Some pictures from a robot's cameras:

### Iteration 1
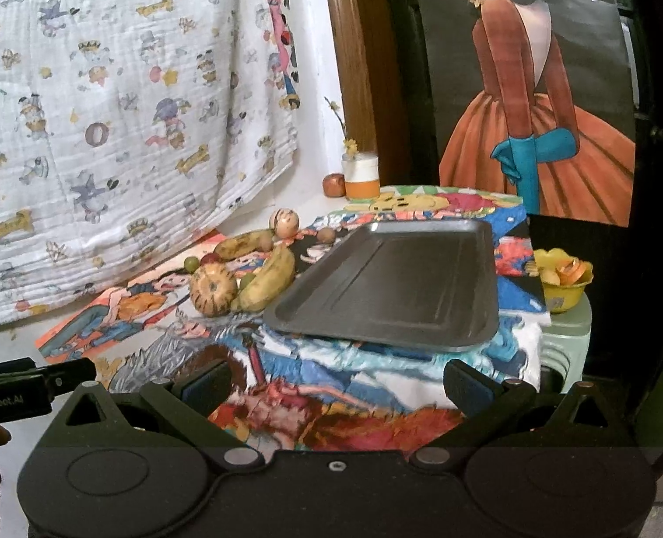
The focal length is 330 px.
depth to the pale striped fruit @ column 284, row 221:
20.5 inches

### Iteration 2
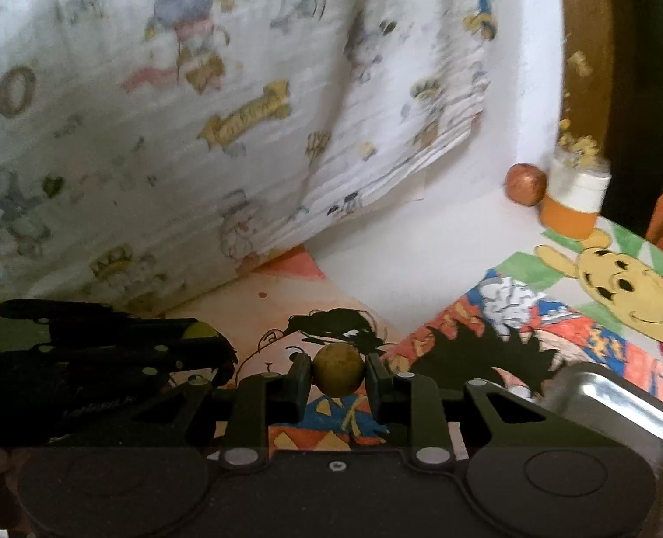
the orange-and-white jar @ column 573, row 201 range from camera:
12.1 inches
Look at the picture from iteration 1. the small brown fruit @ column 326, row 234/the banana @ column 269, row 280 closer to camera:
the banana
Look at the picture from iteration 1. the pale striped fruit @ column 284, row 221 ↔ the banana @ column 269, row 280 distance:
8.1 inches
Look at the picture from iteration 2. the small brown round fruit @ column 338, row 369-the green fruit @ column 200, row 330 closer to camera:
the small brown round fruit
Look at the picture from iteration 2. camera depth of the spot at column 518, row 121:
16.2 inches
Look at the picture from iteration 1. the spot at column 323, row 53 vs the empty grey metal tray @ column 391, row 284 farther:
the spot at column 323, row 53
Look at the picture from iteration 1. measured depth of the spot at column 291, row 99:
27.2 inches
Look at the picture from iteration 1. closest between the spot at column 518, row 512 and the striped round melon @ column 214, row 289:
the spot at column 518, row 512
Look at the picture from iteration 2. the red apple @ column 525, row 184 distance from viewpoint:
15.3 inches
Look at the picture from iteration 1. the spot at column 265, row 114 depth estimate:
23.4 inches
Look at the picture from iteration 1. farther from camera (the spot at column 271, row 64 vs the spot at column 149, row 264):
the spot at column 271, row 64
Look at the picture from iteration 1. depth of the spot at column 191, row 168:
18.9 inches
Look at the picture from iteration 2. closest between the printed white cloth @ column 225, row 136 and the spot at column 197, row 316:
the printed white cloth @ column 225, row 136
